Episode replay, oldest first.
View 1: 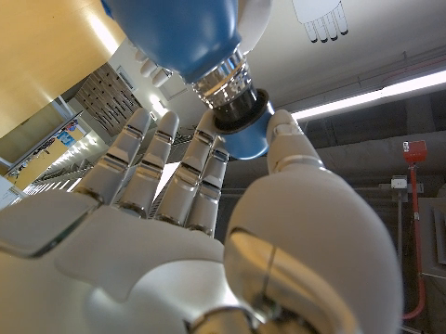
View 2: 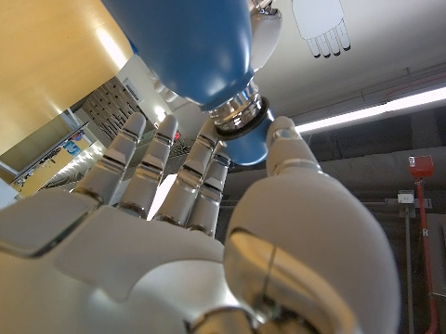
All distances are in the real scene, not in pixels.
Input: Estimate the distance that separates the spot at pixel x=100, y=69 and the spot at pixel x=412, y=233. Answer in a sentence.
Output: I get 2.82 m.
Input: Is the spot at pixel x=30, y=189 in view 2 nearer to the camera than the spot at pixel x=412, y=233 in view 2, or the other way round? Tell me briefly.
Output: Should be the spot at pixel x=412, y=233 in view 2.
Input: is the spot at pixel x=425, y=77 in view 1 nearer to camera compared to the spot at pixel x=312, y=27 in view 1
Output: yes
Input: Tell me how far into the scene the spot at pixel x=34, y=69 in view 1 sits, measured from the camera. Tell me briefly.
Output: Somewhere near 0.55 m.
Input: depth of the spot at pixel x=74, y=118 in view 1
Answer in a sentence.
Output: I'd estimate 2.96 m.
